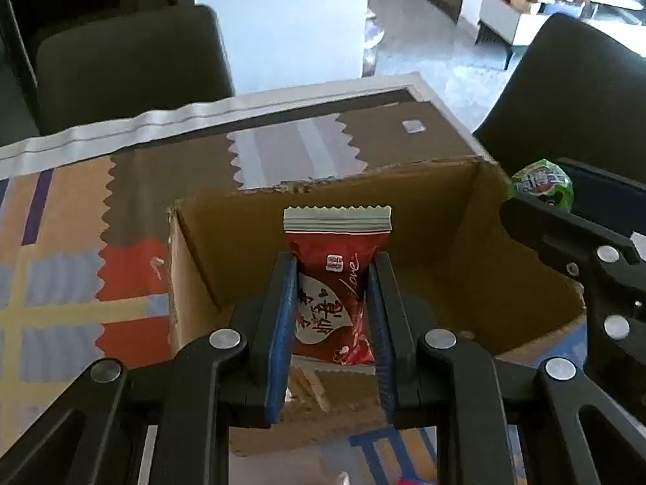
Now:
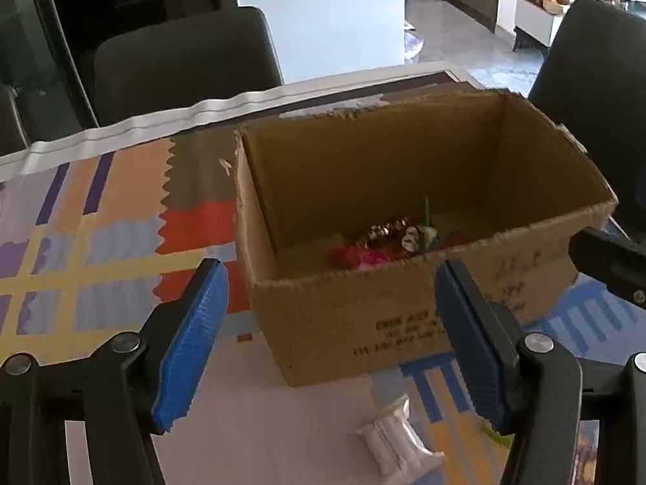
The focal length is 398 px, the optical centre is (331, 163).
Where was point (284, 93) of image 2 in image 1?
[234, 107]
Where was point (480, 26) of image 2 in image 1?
[443, 15]
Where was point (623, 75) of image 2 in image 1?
[595, 100]
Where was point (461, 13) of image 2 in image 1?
[424, 0]
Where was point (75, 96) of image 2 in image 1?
[23, 82]
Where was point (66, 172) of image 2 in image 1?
[5, 190]
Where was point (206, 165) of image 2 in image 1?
[146, 191]
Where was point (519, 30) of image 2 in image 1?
[482, 24]
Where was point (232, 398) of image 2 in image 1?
hidden
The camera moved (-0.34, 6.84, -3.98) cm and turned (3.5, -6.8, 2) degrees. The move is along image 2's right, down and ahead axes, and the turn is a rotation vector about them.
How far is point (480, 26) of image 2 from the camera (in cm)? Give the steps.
Match in image 1: (443, 15)
Lens distortion: too large to triangulate
Depth by eye ≈ 280.0 cm
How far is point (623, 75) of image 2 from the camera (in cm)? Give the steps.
Match in image 1: (595, 100)
Lens distortion: too large to triangulate
Depth by eye ≈ 59.5 cm
